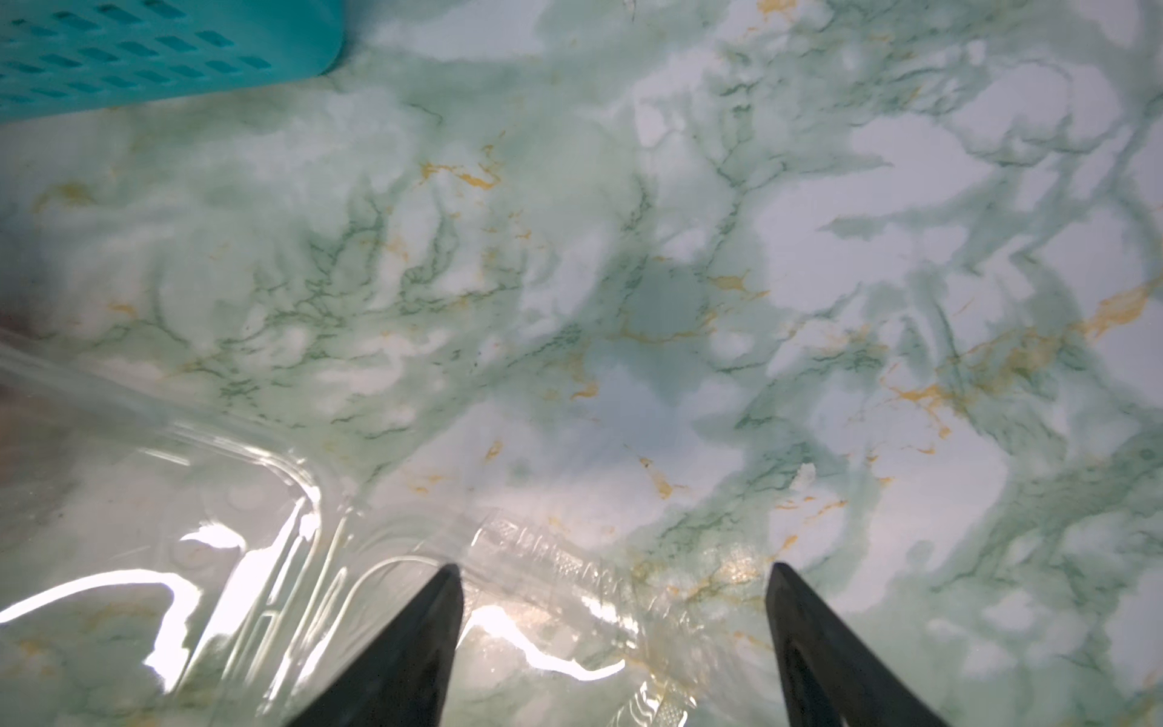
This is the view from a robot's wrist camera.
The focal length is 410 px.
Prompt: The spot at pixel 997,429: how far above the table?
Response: It's 0.0 centimeters up.

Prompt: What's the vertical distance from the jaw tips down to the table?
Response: The tips are 5.4 centimeters up.

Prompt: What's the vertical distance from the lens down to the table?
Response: The camera is at 14.9 centimeters.

